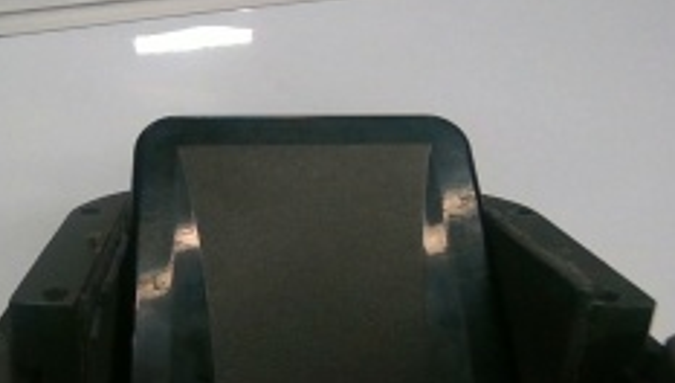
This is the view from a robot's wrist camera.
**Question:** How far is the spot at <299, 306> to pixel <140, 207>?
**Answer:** 0.026 meters.

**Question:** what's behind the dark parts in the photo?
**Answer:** a glossy white surface

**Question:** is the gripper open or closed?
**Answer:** it looks open, with its two dark sides spread apart.

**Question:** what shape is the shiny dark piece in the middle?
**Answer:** it's roughly a rectangle with rounded top corners.

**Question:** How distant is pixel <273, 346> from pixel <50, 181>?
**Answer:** 0.126 meters.

